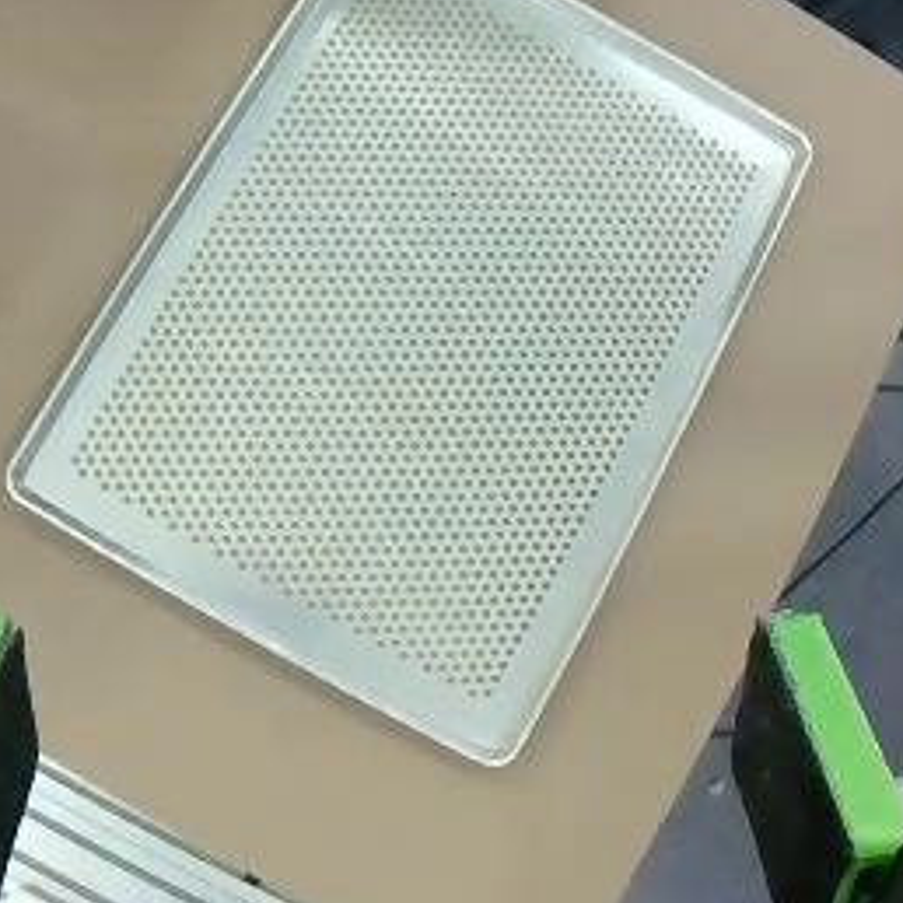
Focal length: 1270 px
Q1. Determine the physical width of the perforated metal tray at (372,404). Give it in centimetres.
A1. Approximately 30.7 cm.

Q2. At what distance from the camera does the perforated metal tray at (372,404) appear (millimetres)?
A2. The camera is 677 mm from the perforated metal tray at (372,404).

